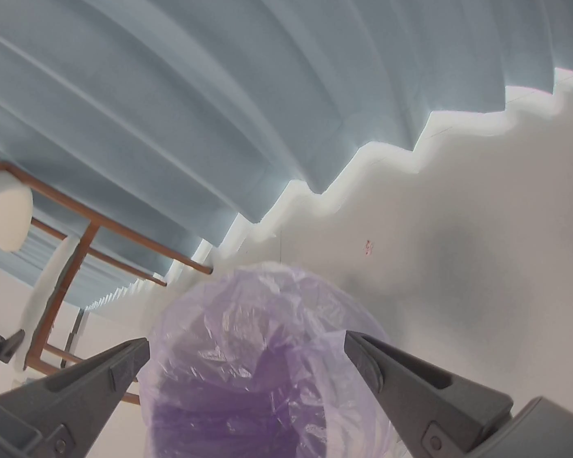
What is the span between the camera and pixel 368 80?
1.130 feet

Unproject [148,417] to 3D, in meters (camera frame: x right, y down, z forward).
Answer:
(-0.145, 0.212, 0.150)

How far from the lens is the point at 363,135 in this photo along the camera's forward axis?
0.489 meters

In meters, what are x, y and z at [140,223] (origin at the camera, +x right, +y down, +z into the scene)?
(-0.499, -0.022, 0.617)

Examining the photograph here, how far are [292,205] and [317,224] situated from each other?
12.9cm

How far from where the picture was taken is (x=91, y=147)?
37.9cm

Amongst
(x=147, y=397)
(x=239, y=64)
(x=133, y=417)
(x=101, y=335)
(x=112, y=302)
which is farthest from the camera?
(x=112, y=302)

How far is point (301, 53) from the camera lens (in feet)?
1.122

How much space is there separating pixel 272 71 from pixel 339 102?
0.553 feet

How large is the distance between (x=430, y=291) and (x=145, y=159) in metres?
0.698

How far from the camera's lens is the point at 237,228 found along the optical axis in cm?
71.9

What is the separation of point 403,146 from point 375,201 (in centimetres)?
13.6

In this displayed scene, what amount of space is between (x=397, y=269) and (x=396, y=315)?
0.269 feet

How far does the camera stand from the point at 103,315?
4.174ft

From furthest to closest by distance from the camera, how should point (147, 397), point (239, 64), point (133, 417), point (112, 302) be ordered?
point (112, 302) → point (133, 417) → point (239, 64) → point (147, 397)

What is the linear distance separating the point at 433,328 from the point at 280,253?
1.243 ft

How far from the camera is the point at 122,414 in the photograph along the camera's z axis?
1.634 feet

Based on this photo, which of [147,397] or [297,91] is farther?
[297,91]

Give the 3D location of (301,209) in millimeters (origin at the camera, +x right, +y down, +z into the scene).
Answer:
(43, -56, 599)

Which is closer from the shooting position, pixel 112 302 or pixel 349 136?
pixel 349 136

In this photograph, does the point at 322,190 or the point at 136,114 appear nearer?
the point at 136,114

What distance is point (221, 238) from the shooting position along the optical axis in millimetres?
698

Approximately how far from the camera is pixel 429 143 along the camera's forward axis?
0.450 metres
